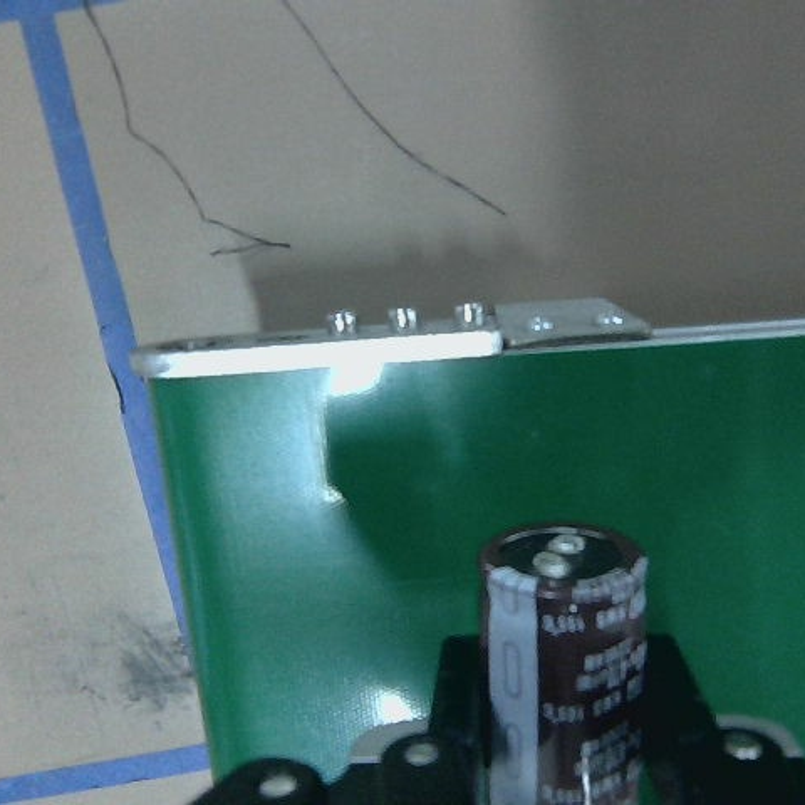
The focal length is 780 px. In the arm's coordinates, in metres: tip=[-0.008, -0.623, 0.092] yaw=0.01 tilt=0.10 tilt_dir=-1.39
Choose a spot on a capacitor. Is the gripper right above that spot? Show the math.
Capacitor: at (564, 646)
Spot straight below the gripper: (555, 683)
Error right in the picture: about -0.001 m
Error up in the picture: about 0.024 m
Picture right, in the arm's axes = (cos(yaw), sin(yaw)) = (cos(0.01), sin(0.01)) = (1.000, 0.010)
Picture up, in the arm's axes = (-sin(yaw), cos(yaw)) = (-0.010, 1.000)
Move = error right * picture right + error up * picture up = -0.001 * (1.000, 0.010) + 0.024 * (-0.010, 1.000) = (-0.001, 0.024) m
Target = tip + move = (-0.008, -0.623) + (-0.001, 0.024) = (-0.009, -0.599) m
Distance to move = sqrt((-0.001)^2 + 0.024^2) = 0.024 m
Lined up (within 0.02 m)? 0.024 >= 0.02, so no
